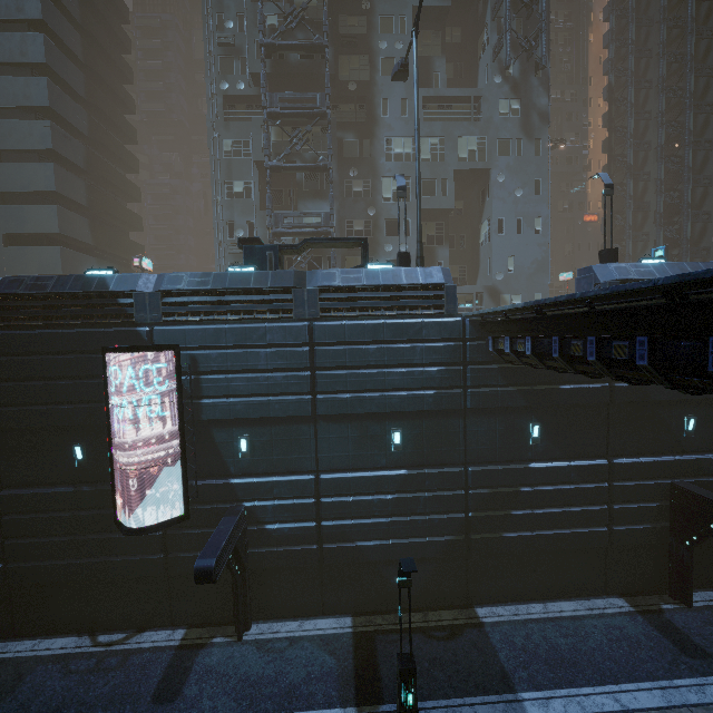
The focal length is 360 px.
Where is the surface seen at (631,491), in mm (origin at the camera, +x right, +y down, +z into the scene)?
(11350, 5594, 14734)

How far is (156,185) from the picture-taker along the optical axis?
2125 inches

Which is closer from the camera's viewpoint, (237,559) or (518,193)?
(237,559)

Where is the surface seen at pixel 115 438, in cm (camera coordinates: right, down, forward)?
(-927, 315, 1370)

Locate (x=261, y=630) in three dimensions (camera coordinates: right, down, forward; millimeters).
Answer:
(-3728, 10705, 13953)

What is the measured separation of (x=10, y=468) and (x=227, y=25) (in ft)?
103

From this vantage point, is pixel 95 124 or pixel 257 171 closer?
pixel 257 171

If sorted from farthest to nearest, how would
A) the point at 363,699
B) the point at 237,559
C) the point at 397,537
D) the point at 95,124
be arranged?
the point at 95,124, the point at 397,537, the point at 237,559, the point at 363,699

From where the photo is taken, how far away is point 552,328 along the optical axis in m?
9.48

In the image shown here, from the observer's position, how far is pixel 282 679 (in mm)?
11922

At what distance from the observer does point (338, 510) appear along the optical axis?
14109 millimetres

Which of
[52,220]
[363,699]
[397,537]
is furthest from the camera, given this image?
[52,220]

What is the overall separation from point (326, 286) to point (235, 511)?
9202mm

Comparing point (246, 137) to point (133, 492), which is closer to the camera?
point (133, 492)

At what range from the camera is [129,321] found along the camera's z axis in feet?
45.1

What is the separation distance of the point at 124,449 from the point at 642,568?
21.9m

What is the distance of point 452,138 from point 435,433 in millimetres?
24307

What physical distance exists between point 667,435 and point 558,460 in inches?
187

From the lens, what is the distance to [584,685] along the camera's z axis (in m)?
11.4

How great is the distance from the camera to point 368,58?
88.4 feet

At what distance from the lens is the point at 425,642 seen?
13164mm

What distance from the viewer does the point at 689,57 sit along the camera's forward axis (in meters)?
29.6

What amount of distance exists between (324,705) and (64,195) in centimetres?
3516
